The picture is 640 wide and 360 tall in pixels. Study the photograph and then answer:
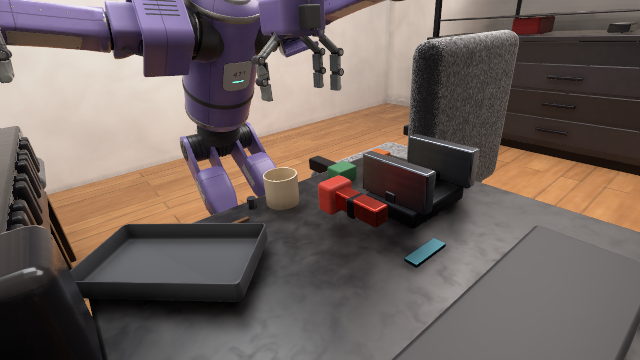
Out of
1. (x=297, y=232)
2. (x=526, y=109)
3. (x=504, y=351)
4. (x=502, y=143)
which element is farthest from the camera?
(x=502, y=143)

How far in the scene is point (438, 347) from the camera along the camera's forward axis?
0.39m

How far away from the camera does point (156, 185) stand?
9.047ft

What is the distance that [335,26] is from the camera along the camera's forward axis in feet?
13.17

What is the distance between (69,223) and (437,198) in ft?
8.37

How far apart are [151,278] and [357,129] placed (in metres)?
3.50

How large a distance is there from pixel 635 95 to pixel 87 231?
3.84m

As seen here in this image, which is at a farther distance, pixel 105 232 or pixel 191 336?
pixel 105 232

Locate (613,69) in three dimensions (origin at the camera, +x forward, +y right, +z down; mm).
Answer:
(2330, 2081, -783)

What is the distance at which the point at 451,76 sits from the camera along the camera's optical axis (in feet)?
2.98

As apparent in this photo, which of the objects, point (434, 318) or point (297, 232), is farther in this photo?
point (297, 232)

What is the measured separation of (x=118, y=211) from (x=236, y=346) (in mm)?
2384

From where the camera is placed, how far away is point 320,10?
0.54 m

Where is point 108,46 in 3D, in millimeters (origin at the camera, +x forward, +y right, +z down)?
(742, -478, -302)

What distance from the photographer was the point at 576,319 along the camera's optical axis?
16.10 inches

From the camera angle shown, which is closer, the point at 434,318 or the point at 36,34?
the point at 434,318

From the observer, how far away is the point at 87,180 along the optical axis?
9.388ft

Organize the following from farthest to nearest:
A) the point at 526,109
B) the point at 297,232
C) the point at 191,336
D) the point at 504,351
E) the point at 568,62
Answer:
the point at 526,109 > the point at 568,62 > the point at 297,232 > the point at 191,336 > the point at 504,351

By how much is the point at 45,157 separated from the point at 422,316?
126.76 inches

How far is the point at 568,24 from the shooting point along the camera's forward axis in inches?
120.99

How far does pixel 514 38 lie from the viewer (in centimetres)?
108.3

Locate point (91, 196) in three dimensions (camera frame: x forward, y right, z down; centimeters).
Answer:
(263.7, -183.3, 13.2)

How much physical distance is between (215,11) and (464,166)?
27.40 inches
